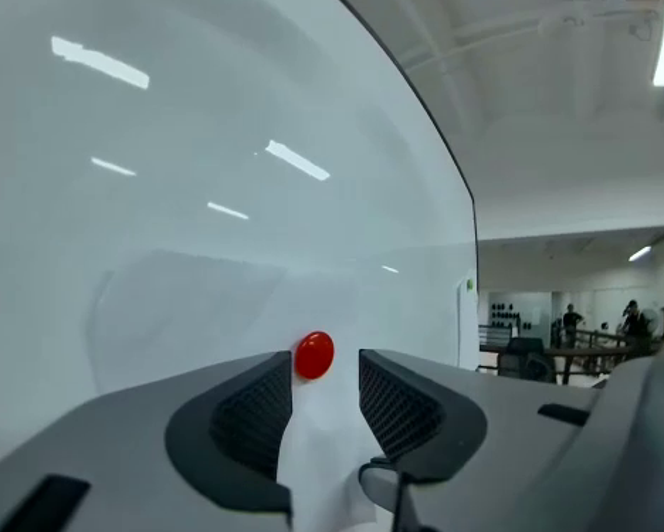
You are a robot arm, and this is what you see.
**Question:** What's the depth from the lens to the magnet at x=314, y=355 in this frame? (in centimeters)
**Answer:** 12.5

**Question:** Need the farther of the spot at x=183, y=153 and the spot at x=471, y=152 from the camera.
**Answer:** spot at x=471, y=152

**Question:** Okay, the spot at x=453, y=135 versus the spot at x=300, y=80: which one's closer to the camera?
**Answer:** spot at x=300, y=80

